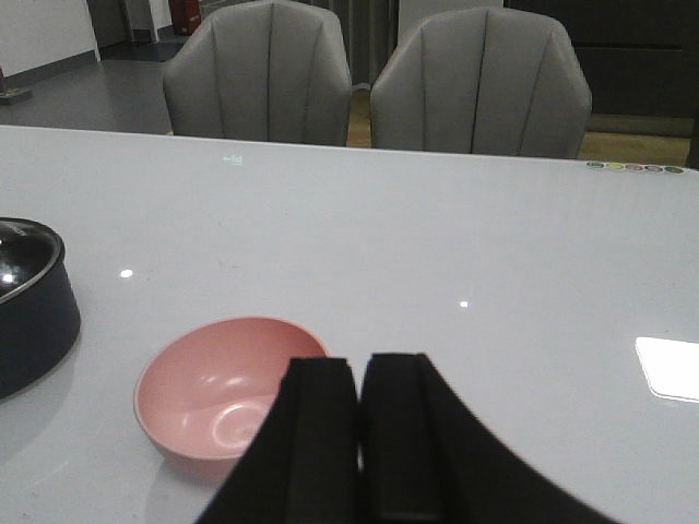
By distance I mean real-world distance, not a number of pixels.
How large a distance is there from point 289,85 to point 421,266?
34.35 inches

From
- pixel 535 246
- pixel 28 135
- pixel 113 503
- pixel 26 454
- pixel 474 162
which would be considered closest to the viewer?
pixel 113 503

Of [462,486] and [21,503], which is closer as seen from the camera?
[462,486]

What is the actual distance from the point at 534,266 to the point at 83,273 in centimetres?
49.1

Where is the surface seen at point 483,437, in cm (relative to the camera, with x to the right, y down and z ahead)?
(2.1, 2.9, 8.5)

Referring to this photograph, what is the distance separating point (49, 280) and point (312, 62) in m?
0.97

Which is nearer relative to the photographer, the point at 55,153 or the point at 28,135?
the point at 55,153

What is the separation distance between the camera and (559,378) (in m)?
0.45

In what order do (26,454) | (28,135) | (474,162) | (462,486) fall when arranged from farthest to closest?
(28,135) → (474,162) → (26,454) → (462,486)

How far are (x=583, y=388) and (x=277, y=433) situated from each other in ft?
1.37

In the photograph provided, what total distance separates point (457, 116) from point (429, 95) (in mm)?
80

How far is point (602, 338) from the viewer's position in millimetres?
492

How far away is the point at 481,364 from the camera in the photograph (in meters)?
0.47

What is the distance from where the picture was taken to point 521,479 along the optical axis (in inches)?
2.93

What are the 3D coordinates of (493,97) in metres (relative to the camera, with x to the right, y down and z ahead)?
(0.328, -0.339, 1.206)

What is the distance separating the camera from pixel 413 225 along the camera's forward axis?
0.68 metres

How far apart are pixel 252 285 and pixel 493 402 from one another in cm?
26.8

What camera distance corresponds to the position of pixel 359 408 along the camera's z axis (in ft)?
0.33

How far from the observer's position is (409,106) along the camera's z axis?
1209 millimetres

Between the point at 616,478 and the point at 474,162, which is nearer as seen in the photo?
the point at 616,478

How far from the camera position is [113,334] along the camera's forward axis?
1.636ft

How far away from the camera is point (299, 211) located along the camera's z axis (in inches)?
27.94

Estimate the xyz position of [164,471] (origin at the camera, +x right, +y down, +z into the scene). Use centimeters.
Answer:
(-12.6, 15.3, 37.5)
